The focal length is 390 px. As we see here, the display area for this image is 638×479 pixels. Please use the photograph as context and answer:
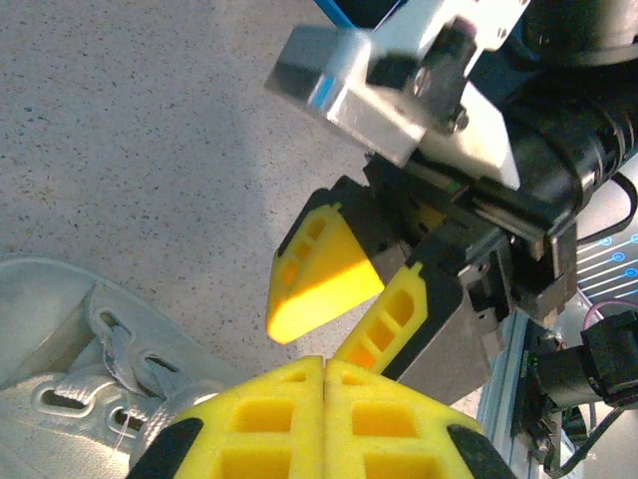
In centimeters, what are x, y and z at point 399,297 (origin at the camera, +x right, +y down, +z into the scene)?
(2.7, 2.0, 12.9)

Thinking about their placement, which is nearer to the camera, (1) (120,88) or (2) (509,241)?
(2) (509,241)

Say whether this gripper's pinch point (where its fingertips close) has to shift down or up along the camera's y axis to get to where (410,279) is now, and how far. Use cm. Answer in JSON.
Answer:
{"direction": "up", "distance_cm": 2.1}

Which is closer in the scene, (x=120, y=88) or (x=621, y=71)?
(x=621, y=71)

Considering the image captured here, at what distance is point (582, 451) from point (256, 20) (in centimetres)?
66.4

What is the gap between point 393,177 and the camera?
0.15 meters

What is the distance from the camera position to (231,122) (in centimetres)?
38.0

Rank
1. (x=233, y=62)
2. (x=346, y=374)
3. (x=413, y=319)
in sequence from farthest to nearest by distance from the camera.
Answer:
(x=233, y=62), (x=413, y=319), (x=346, y=374)

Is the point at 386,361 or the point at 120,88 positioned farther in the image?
the point at 120,88

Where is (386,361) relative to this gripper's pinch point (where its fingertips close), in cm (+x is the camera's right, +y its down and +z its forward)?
(2.0, 0.4, 2.8)

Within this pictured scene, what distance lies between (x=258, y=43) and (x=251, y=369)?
0.39 metres

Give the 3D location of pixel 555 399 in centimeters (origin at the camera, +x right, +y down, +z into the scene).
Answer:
(27.7, 18.8, 44.9)

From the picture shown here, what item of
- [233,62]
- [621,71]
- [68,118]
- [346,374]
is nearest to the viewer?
[346,374]

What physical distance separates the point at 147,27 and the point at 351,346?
1.257ft

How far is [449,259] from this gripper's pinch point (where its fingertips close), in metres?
0.05

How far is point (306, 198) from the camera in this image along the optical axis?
0.39 metres

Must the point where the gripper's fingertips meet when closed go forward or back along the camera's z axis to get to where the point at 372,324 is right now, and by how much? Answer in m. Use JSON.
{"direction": "forward", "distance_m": 0.038}

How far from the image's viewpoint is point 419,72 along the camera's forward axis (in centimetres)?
9.0

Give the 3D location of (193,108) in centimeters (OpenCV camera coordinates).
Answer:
(-11.6, -12.1, 35.8)

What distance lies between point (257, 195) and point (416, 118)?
0.26 m

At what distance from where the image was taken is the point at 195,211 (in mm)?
308

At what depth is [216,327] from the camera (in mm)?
273

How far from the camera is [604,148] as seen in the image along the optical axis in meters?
0.15

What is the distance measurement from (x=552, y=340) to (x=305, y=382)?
0.59m

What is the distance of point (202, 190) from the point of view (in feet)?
1.05

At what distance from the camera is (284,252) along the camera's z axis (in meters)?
0.18

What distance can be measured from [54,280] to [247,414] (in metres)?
0.16
